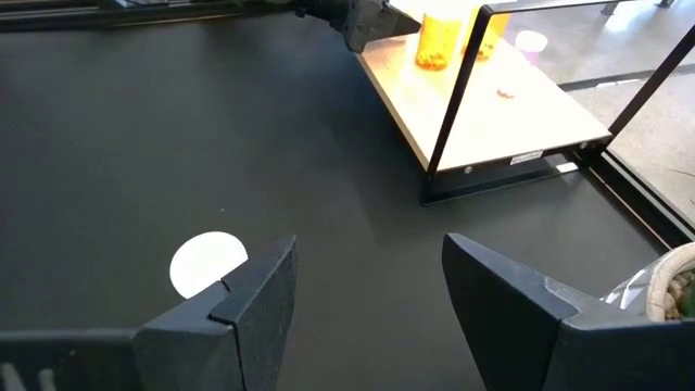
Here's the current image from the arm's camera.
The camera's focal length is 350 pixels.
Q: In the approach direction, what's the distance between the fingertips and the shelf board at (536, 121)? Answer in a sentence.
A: Measured along the approach axis, the fingertips are short of the shelf board by 25.1 cm.
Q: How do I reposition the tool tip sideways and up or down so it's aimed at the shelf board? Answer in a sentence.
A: Lining up the fingers on the shelf board means moving them 17.6 cm right and 0.3 cm up.
